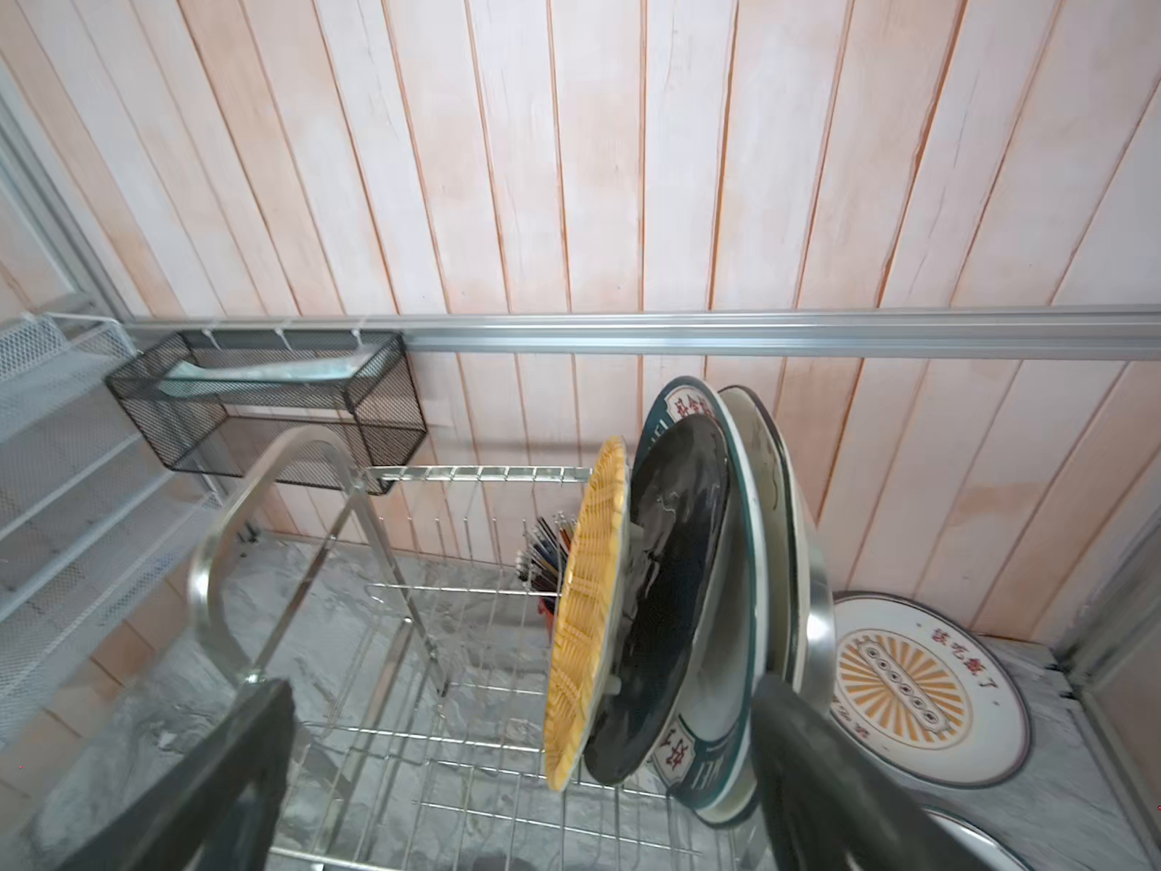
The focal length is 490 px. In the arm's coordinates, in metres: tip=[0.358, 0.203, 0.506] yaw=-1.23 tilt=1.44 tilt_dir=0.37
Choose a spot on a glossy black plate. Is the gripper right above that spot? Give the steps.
Glossy black plate: pixel (681, 476)
Going straight down, the gripper lands: below the picture
Error right in the picture ≈ 0.078 m
Error up in the picture ≈ 0.158 m
Picture right, in the arm's axes = (cos(yaw), sin(yaw)) = (cos(-1.23), sin(-1.23)) = (0.334, -0.942)
Picture up, in the arm's axes = (-sin(yaw), cos(yaw)) = (0.942, 0.334)
Move = error right · picture right + error up · picture up = 0.078 · (0.334, -0.942) + 0.158 · (0.942, 0.334) = (0.175, -0.021) m
Goal = tip + move = (0.358, 0.203) + (0.175, -0.021) = (0.533, 0.182) m
Distance to move = √(0.175² + (-0.021)²) = 0.176 m
Lined up (within 0.02 m)? 0.176 ≥ 0.02, so no
